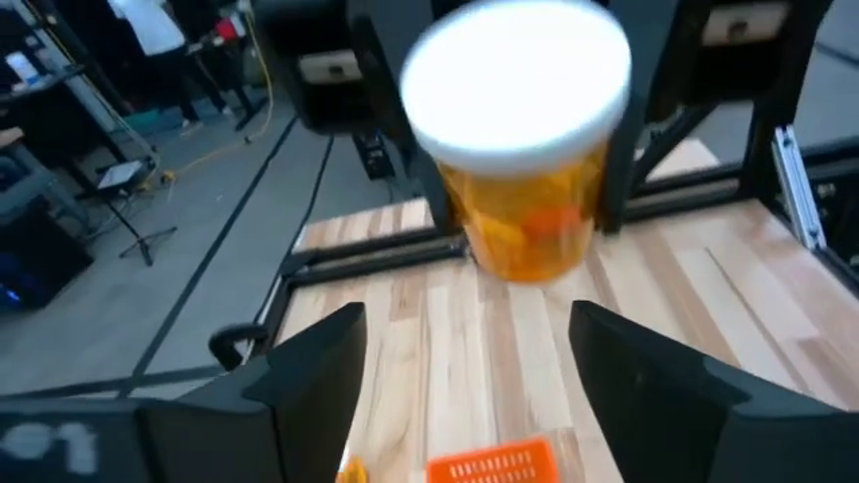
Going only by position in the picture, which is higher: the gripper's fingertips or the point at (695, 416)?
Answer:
the gripper's fingertips
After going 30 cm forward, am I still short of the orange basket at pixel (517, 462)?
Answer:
no
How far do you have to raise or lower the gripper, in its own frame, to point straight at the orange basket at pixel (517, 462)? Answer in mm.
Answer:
265 mm down
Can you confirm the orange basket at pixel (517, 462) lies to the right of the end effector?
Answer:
yes
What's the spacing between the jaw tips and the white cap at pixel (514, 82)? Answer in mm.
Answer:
57 mm
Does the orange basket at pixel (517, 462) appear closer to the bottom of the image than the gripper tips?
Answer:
yes
